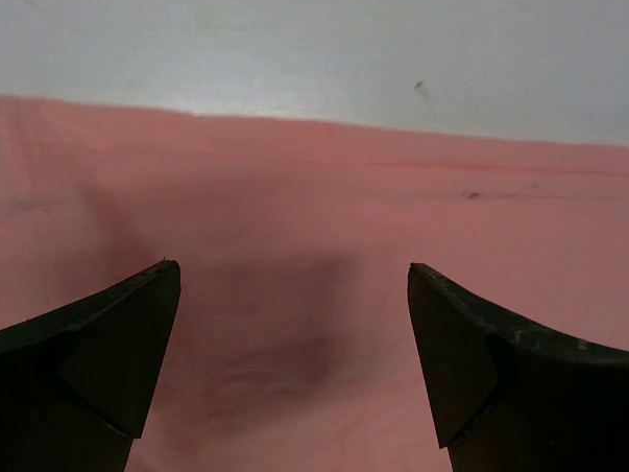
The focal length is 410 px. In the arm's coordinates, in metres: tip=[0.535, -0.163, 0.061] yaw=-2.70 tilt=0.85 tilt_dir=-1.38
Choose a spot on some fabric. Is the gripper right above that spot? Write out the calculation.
Fabric: pixel (294, 223)
Going straight down, the gripper lands at: (271, 255)
Gap right in the picture ≈ 0.010 m
Gap up in the picture ≈ 0.015 m
Picture right, in the arm's axes = (cos(yaw), sin(yaw)) = (cos(-2.70), sin(-2.70)) = (-0.904, -0.427)
Picture up, in the arm's axes = (-sin(yaw), cos(yaw)) = (0.427, -0.904)
Move = gap right × picture right + gap up × picture up = 0.010 × (-0.904, -0.427) + 0.015 × (0.427, -0.904) = (-0.003, -0.018) m
Target = tip + move = (0.535, -0.163) + (-0.003, -0.018) = (0.532, -0.181) m
Distance to move = √((-0.003)² + (-0.018)²) = 0.018 m
Lined up (within 0.02 m)? 0.018 < 0.02, so yes
